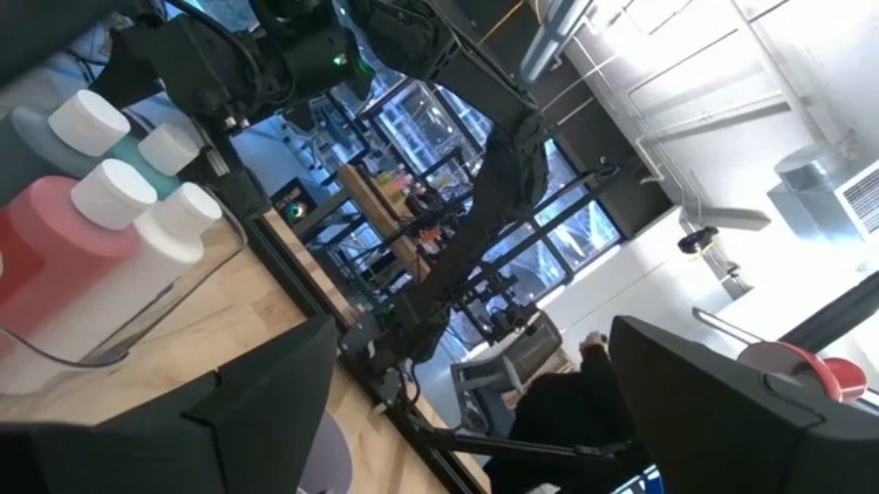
Suppose a hand presses on the camera-view left side of the white cap at column 87, row 122 and shoves it sideways; will the white cap at column 87, row 122 go away from the gripper or toward the gripper? -> Toward the gripper.
If the white cap at column 87, row 122 were slid left in the camera's view with the gripper held still, would the two get closer? -> No.
If you were aiming the camera, would you swing it left or right to put the bottle at column 56, row 143 dead centre? -> Left.
Gust hitting the bottle at column 56, row 143 on its outward-facing side: would it move left or right in the photo? -> Right.
